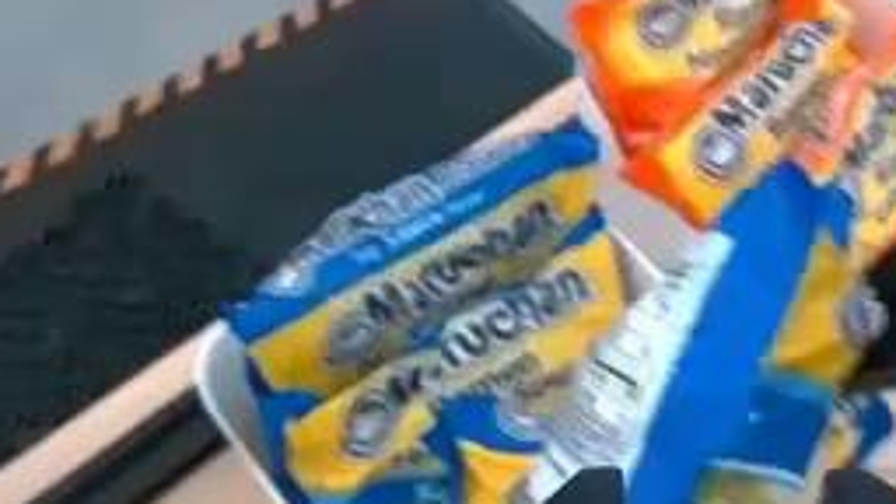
Input: With the blue Maruchan noodle packet at (449, 232) as the goal, is the required motion of the orange-red packet at (666, 29) to the left or to the right in the image?
Output: left
Input: Does the blue Maruchan noodle packet at (449, 232) have a width larger than 1 in? Answer yes or no.
Output: yes
Input: The blue Maruchan noodle packet at (449, 232) doesn't move. Which direction in the frame, up or down, does the orange-red packet at (666, 29) have to travel to reach it?
Output: down
